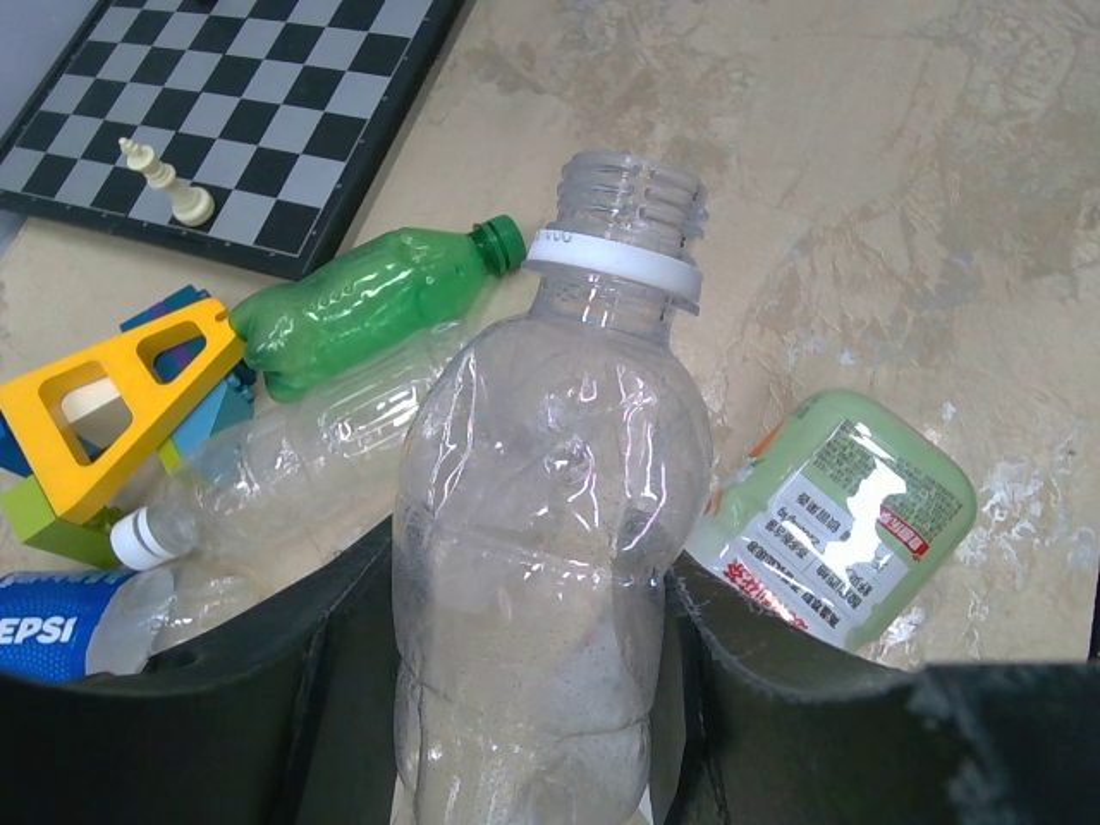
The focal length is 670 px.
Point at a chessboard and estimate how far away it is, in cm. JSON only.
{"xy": [277, 102], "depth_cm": 45.3}
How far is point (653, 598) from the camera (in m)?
0.10
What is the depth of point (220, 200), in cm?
43.2
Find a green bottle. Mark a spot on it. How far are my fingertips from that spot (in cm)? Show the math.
Where the fingertips would meet: at (523, 528), depth: about 14.8 cm
Green bottle: at (406, 282), depth: about 34.9 cm
Ahead = object depth - fingertip depth = 34.9 - 14.8 = 20.1 cm
Right of the fingertips: about -7.2 cm
Down from the fingertips: about -9.5 cm
Distance = sqrt(ahead^2 + right^2 + down^2) = sqrt(20.1^2 + (-7.2)^2 + (-9.5)^2) = 23.4 cm
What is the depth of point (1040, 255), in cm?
34.4
